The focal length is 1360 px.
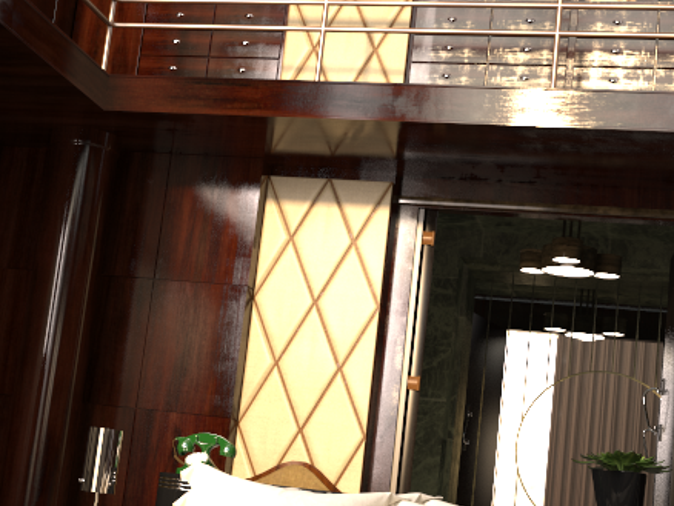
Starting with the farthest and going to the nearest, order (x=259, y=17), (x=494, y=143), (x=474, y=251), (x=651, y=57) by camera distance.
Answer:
(x=474, y=251) > (x=259, y=17) > (x=651, y=57) > (x=494, y=143)

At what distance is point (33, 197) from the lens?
658cm

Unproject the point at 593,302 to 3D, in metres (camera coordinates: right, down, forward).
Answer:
(1.46, 0.28, 7.91)

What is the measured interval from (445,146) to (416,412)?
1.24m

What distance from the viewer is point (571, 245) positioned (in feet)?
21.9

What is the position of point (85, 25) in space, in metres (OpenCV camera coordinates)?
(-1.28, -1.16, 6.88)

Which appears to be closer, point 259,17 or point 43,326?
point 43,326

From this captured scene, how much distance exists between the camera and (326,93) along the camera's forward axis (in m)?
5.66

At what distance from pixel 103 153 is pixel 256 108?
89cm

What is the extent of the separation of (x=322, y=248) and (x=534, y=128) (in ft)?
4.20

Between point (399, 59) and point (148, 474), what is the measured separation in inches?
88.5

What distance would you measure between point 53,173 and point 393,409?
189 centimetres

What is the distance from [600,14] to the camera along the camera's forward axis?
633 centimetres

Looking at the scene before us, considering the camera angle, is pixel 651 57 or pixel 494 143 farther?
pixel 651 57

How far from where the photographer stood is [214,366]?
6.19 meters

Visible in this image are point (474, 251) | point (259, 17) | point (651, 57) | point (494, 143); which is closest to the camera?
point (494, 143)

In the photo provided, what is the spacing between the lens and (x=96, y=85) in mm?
5776

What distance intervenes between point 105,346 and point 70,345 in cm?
33

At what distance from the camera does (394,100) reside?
18.4 ft

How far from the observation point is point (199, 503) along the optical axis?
322cm

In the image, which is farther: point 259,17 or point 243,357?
point 259,17

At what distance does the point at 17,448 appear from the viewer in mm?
5906

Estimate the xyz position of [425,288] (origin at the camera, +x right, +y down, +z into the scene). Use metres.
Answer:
(0.41, 0.16, 6.34)
